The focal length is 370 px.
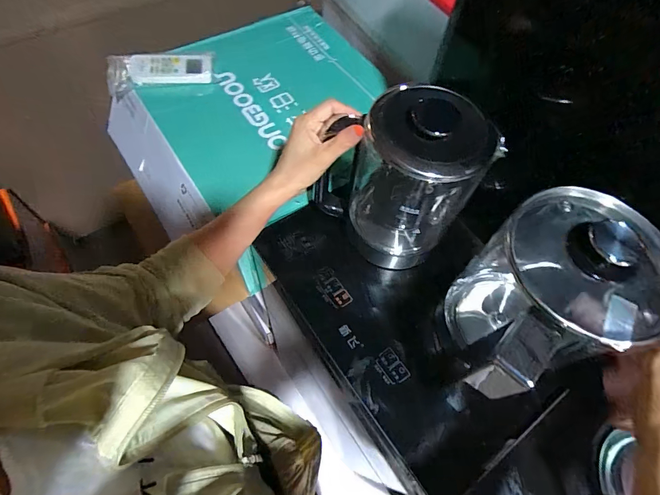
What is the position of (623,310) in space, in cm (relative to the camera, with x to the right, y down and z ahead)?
(21.8, 4.7, 27.7)

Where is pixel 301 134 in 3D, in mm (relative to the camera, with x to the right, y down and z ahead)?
(-31, -123, 406)

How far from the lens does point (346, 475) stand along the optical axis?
3.960 ft

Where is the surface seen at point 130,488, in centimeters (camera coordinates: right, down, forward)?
(-11.3, 13.7, 21.2)

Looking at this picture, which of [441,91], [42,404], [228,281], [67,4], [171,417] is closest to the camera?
[42,404]

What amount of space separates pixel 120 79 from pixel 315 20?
0.383 m

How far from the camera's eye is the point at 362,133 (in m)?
0.381

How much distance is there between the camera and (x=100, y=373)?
0.195 meters

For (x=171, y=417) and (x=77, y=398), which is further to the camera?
(x=171, y=417)

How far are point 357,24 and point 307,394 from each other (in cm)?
103.4

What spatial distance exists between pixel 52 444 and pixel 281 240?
36.7cm

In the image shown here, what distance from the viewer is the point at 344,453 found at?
1.124 m

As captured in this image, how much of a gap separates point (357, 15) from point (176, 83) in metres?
0.376

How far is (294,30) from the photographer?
0.726m

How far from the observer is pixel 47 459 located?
18.2 centimetres

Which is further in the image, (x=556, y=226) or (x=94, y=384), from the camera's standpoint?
(x=556, y=226)

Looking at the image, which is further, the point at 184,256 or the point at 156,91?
the point at 156,91

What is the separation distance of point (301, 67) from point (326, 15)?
15.7 cm

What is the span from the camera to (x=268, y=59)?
713mm

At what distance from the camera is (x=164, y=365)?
0.212 metres

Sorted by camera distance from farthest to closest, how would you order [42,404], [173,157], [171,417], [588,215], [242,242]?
[173,157], [242,242], [588,215], [171,417], [42,404]

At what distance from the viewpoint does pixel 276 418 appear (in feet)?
1.803

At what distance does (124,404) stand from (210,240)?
0.782ft
